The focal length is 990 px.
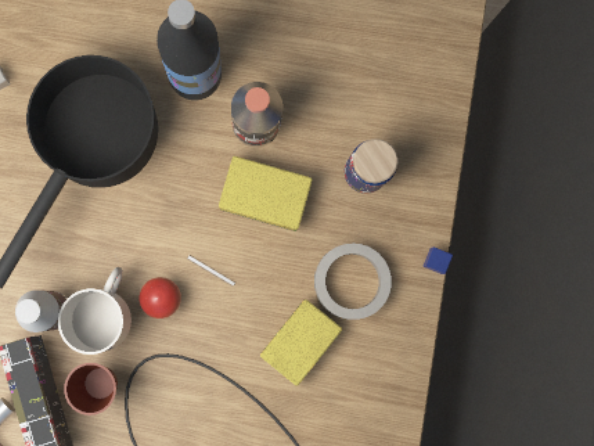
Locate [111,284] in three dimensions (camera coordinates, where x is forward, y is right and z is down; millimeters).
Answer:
(1294, -244, 81)

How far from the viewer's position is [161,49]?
3.963 ft

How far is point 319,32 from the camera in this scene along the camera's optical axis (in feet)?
4.650

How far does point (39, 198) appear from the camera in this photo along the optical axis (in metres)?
1.278

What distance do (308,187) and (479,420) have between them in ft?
1.276

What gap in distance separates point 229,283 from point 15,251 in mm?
296

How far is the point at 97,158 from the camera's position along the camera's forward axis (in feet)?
4.536

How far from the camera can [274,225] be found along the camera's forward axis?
1.382 metres

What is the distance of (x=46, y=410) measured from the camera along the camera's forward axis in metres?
1.261

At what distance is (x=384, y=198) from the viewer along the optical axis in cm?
140.2

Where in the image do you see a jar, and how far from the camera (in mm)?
(371, 165), 1288 mm

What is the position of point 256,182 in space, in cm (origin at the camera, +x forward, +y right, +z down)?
(135.4, -5.5, -5.6)

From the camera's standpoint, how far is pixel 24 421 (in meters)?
1.259

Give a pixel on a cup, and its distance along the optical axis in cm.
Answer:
(90, 388), 135.6 cm

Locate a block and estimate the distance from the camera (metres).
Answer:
(438, 261), 1.370 metres

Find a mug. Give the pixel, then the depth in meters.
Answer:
(96,317), 1.364 meters
